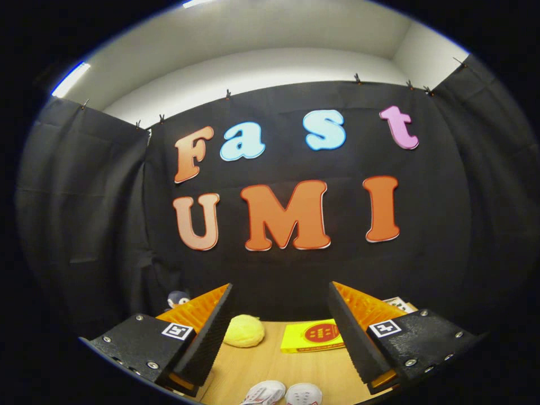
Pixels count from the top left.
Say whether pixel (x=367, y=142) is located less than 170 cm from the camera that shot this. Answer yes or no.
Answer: yes
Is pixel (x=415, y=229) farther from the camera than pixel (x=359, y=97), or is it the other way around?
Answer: pixel (x=359, y=97)
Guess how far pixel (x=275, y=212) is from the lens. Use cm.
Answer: about 76.4 cm
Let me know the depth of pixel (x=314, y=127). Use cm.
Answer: about 76.1 cm
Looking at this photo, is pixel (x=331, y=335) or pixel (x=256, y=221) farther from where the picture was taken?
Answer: pixel (x=256, y=221)
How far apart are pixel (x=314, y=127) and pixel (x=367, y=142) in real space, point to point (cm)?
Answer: about 24.8 cm
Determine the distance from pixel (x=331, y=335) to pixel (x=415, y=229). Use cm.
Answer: about 59.5 cm
